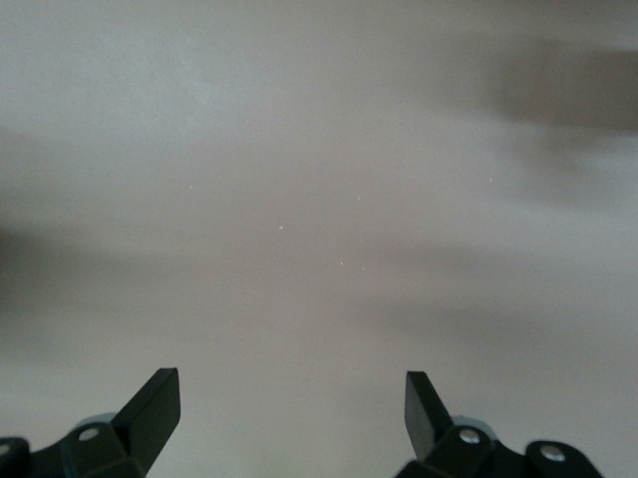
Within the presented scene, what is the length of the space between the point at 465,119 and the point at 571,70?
0.457 ft

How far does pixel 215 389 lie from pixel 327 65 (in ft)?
1.586

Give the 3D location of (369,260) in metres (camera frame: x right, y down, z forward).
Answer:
(0.065, 0.027, 0.529)

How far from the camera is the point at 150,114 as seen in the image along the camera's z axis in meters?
0.491

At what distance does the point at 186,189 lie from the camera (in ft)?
1.678

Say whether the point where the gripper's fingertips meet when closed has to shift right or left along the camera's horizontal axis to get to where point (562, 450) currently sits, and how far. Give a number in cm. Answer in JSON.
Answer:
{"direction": "right", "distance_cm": 7.1}

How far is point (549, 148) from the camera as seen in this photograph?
0.491 m

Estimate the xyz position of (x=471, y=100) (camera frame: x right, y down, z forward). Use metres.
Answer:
(0.187, -0.176, 0.480)

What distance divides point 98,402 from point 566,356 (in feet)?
2.312

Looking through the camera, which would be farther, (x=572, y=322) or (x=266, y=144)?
(x=572, y=322)

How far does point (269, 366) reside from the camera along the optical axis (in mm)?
568

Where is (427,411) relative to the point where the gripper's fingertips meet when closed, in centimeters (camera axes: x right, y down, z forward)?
(4.3, -0.7, -4.6)

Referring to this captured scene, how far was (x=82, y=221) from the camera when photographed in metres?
0.524

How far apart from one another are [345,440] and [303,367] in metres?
0.141

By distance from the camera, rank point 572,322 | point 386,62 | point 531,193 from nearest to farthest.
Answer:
point 386,62 < point 531,193 < point 572,322

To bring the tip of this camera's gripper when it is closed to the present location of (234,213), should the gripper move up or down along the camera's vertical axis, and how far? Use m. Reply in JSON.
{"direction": "up", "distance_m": 0.096}

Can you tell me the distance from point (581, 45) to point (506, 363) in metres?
0.431

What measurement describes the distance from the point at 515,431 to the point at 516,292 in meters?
0.227

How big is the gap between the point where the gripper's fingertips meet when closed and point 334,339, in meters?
0.402

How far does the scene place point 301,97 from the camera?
1.584ft

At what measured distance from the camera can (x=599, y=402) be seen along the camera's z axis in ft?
1.869

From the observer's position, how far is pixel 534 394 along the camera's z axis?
56.9cm

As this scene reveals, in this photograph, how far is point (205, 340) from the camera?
56.0 centimetres

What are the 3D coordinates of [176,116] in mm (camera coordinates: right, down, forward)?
(-185, -159, 491)

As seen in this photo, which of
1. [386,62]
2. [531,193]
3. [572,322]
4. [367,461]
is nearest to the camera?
[386,62]

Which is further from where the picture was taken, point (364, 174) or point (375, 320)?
point (375, 320)

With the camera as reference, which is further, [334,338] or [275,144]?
[334,338]
